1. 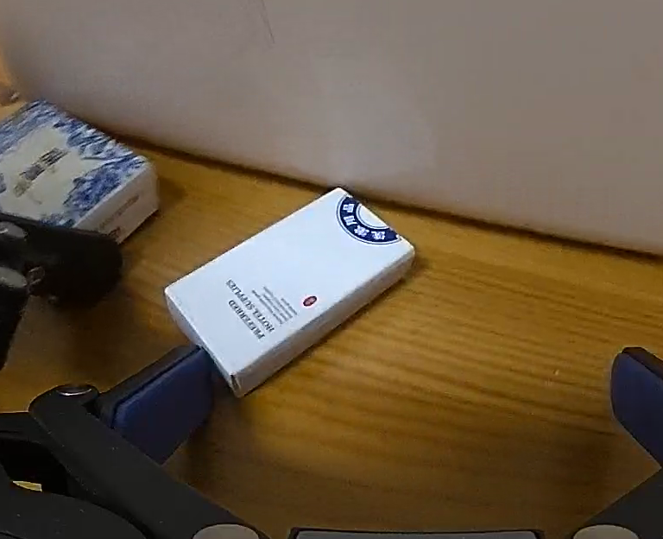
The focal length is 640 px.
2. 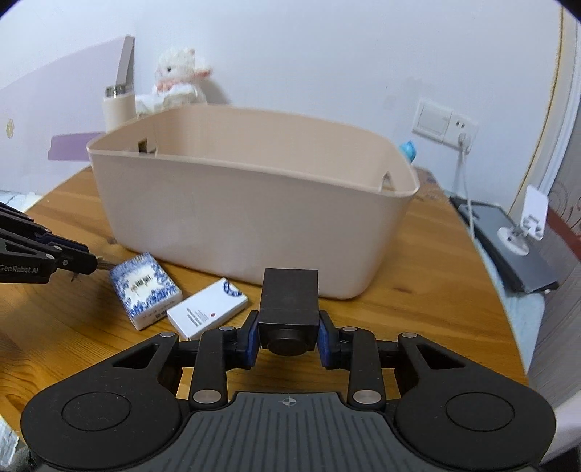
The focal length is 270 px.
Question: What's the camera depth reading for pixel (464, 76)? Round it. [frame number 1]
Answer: 0.14 metres

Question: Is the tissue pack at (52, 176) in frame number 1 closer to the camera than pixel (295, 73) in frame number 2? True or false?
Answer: True

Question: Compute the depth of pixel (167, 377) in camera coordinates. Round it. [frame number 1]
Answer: 0.11 metres

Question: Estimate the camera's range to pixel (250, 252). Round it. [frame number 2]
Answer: 0.21 metres

